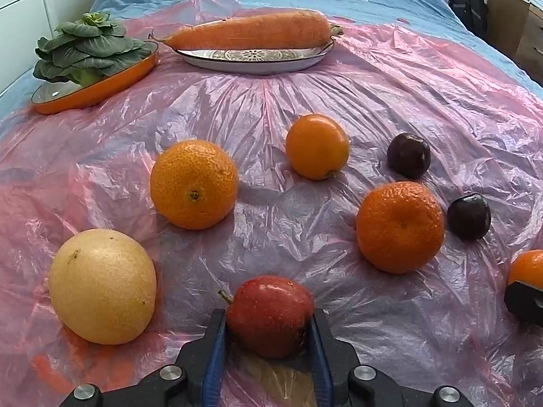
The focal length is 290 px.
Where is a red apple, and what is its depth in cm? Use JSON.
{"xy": [270, 311], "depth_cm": 10.0}
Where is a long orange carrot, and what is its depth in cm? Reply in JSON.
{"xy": [296, 29], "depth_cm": 25.5}
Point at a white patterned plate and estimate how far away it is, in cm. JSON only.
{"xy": [243, 61], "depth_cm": 23.1}
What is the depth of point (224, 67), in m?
0.238
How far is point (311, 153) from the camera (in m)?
0.152
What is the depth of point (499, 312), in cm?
11.5
